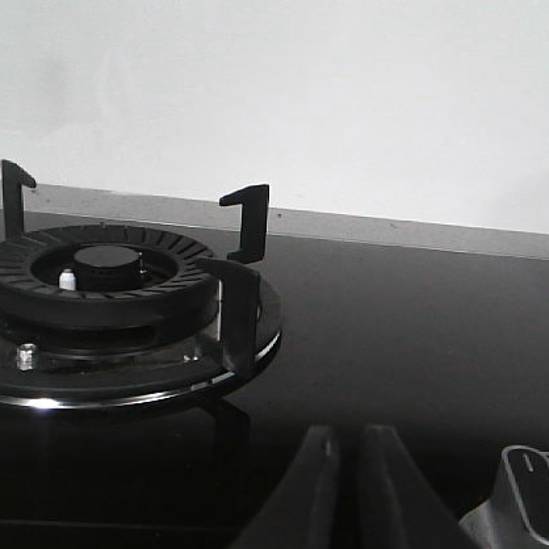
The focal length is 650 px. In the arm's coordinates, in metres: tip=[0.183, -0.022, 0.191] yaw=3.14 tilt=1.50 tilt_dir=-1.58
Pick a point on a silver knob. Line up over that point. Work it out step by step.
Silver knob: pixel (533, 524)
Going straight down, the gripper lands: below the image
Gap right in the image ≈ 0.055 m
Gap up in the image ≈ 0.042 m
Image right, in the arm's axes = (cos(yaw), sin(yaw)) = (cos(3.14), sin(3.14)) = (-1.000, 0.002)
Image up, in the arm's axes = (-sin(yaw), cos(yaw)) = (-0.002, -1.000)
Move = gap right × image right + gap up × image up = 0.055 × (-1.000, 0.002) + 0.042 × (-0.002, -1.000) = (-0.055, -0.042) m
New position = tip + move = (0.183, -0.022) + (-0.055, -0.042) = (0.128, -0.064) m
Distance to move = √((-0.055)² + (-0.042)²) = 0.069 m
Lined up before moving (within 0.02 m)? 0.069 ≥ 0.02, so no
